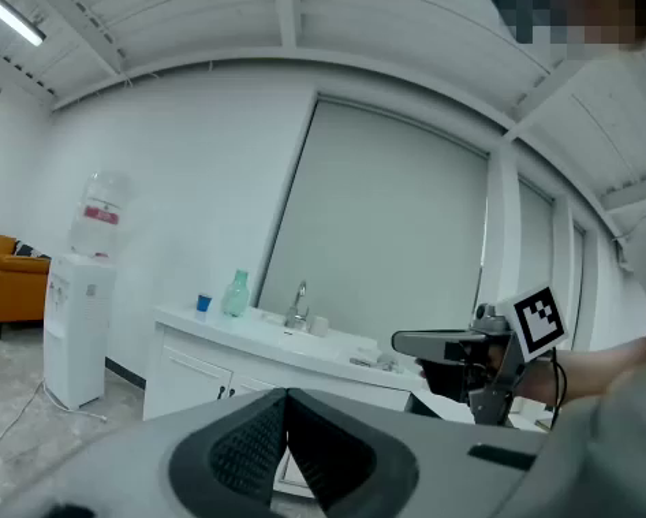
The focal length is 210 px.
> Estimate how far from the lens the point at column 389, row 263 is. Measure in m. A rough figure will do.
Approx. 1.38 m.
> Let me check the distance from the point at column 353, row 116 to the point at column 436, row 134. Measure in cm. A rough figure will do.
Approx. 73 cm.
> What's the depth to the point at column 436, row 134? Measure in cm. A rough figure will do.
Approx. 164 cm.
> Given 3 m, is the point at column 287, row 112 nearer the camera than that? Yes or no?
Yes.
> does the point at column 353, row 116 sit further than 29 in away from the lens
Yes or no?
Yes.
